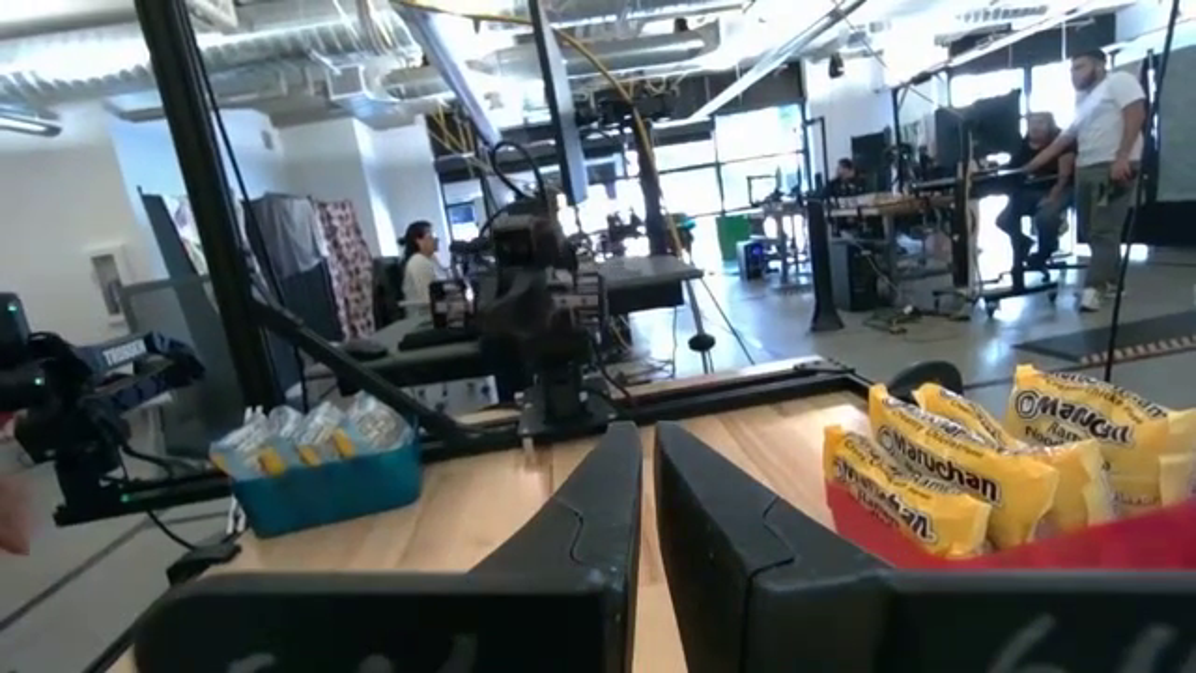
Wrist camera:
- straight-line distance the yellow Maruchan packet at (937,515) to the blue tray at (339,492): 54.4cm.
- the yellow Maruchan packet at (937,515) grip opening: 3.2cm.
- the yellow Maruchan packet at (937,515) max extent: 11.2cm.
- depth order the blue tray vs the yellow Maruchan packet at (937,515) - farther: The blue tray.
